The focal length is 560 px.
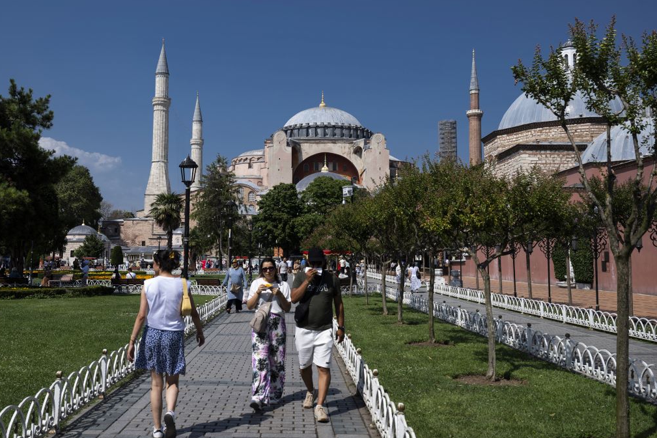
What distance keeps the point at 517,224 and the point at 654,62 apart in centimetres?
370

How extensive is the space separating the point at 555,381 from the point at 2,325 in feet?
37.3

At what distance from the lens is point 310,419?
5.51 m

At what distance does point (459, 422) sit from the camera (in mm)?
5357

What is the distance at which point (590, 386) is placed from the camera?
6.90 m

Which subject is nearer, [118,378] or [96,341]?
[118,378]

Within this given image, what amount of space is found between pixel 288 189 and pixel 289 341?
137ft

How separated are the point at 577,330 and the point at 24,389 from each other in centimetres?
1116

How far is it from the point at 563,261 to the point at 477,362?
1928 centimetres

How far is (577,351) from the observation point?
7.91 m

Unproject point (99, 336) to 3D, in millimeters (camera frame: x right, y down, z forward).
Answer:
(-4479, 2303, 10766)

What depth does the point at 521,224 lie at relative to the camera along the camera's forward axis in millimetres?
8539

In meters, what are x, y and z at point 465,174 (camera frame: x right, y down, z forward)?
(2.31, -0.75, 9.40)

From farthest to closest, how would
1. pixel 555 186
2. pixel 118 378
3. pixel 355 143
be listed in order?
pixel 355 143, pixel 555 186, pixel 118 378

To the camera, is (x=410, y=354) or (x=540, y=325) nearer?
(x=410, y=354)

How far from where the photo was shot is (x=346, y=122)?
80.1m

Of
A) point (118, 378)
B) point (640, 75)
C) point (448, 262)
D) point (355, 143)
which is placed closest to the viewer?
point (640, 75)

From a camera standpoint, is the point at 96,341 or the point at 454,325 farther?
the point at 454,325

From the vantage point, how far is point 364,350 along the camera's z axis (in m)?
9.58

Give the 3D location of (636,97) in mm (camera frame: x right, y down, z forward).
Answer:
(2986, -1180, 5461)

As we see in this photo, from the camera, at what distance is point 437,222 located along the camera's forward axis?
27.1 ft

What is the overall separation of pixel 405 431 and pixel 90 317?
1224 centimetres

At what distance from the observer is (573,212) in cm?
1543
